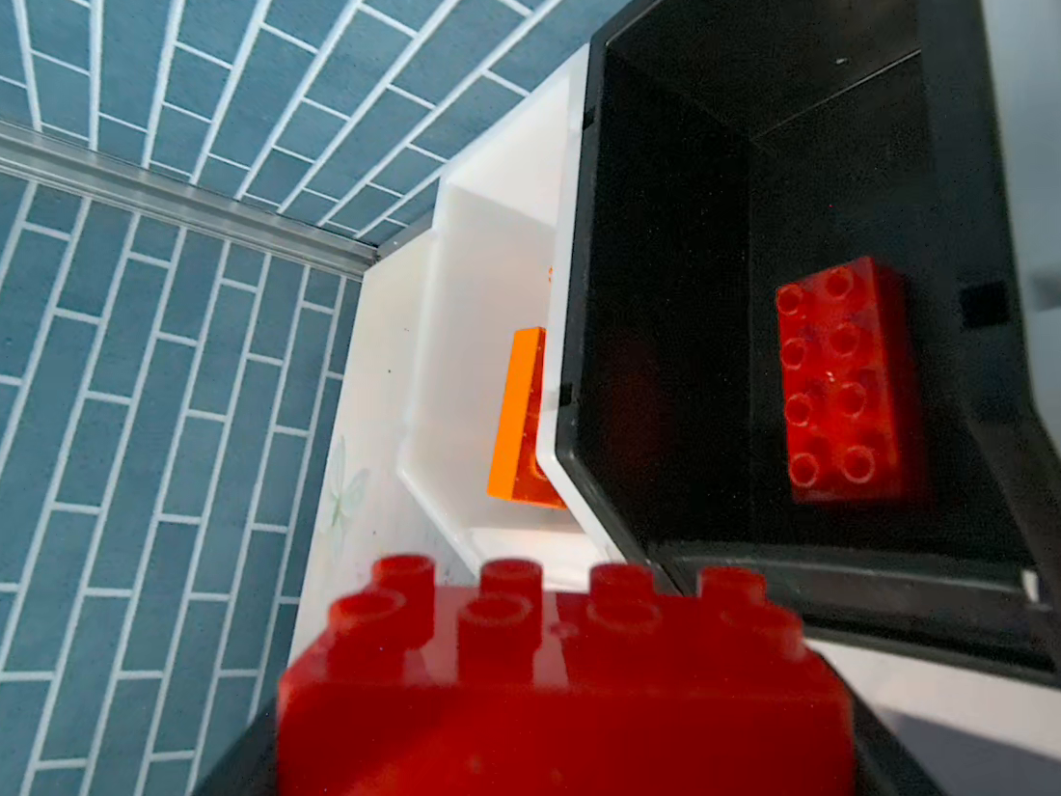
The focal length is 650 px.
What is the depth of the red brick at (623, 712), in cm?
6.7
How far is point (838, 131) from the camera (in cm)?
22.6
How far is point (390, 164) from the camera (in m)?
0.540
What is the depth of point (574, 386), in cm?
19.2
